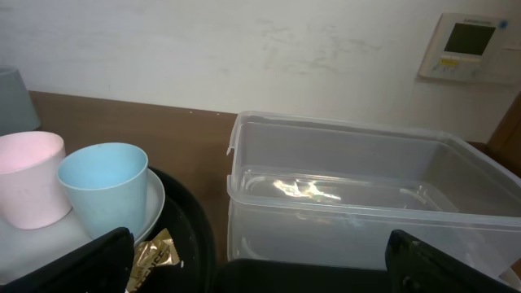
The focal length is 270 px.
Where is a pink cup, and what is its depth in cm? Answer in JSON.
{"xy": [35, 204], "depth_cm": 25.7}
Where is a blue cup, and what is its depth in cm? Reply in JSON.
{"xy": [102, 171], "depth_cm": 28.3}
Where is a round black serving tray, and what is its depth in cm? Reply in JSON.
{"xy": [187, 277], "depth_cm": 25.5}
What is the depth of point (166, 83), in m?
0.60
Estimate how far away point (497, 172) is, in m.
0.32
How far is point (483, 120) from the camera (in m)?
0.63
